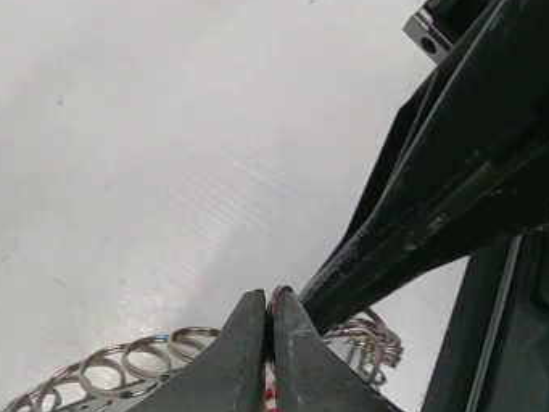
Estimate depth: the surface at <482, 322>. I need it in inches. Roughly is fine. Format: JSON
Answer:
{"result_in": 16}
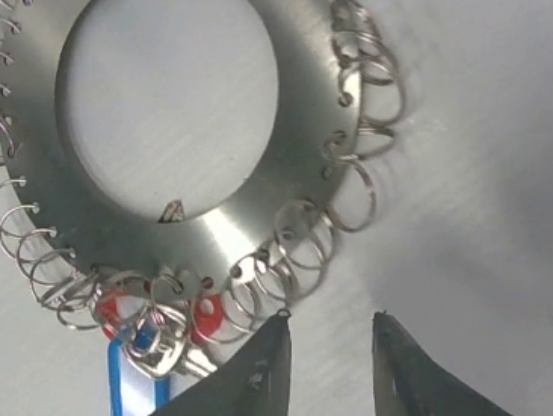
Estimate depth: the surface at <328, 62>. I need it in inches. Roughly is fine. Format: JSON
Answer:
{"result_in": 7}
